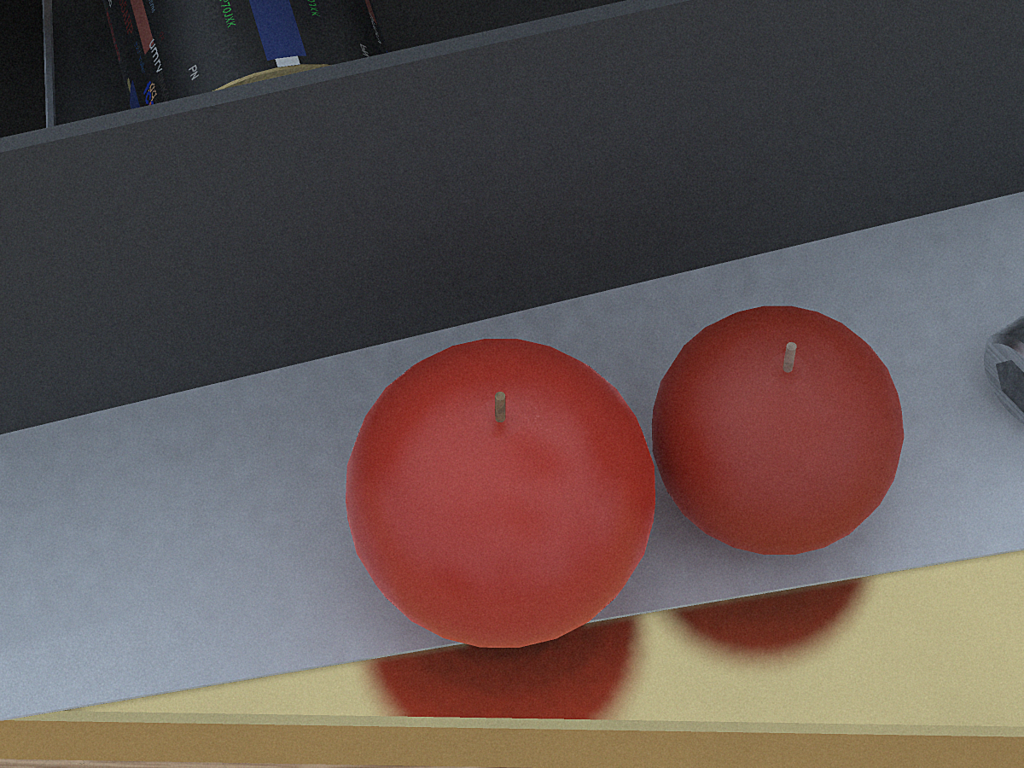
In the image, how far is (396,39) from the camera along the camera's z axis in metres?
0.766

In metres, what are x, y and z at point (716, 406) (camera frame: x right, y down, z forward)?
(0.052, 0.006, 0.634)

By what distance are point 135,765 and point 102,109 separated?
25.50 inches

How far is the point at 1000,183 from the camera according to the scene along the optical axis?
0.732m

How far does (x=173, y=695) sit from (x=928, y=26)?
263 millimetres

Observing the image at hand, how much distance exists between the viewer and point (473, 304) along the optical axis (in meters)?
0.706

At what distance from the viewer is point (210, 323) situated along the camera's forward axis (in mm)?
678

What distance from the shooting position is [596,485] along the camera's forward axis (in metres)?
0.611

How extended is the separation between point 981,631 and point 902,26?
0.525ft

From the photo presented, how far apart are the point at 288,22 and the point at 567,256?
10.1 cm

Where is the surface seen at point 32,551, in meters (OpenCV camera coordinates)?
(-0.129, 0.045, 0.674)

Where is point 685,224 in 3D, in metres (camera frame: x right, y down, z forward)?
(0.049, -0.045, 0.703)

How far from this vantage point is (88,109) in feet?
2.464

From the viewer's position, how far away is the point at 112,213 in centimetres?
62.7

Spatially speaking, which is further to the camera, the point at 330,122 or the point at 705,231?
the point at 705,231

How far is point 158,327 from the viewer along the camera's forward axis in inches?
26.48

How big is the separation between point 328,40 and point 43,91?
0.113m

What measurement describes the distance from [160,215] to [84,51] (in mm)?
149

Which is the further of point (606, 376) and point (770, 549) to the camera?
point (606, 376)

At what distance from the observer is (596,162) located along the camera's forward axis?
66.6 cm
